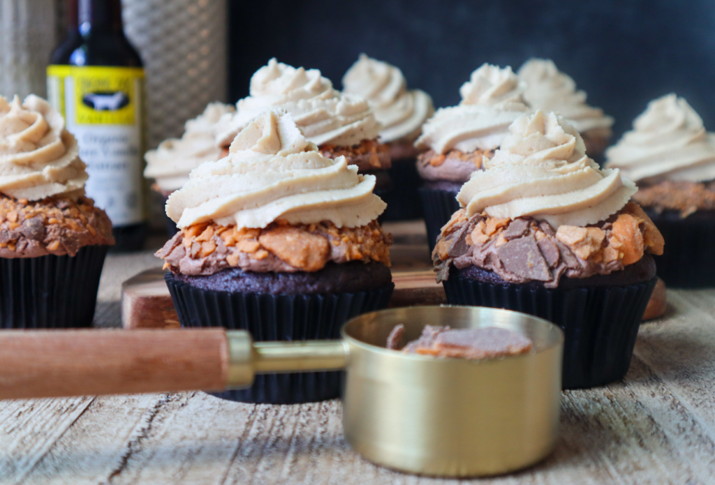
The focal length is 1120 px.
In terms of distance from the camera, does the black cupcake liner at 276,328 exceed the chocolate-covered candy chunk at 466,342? Yep.
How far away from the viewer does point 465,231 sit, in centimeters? Roughly 37.0 cm.
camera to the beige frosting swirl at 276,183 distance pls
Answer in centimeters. Roughly 33.7 cm.
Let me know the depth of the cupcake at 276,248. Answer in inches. Roughly 13.3 in.
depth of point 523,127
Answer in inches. Roughly 14.9 in.
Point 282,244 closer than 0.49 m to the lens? Yep.
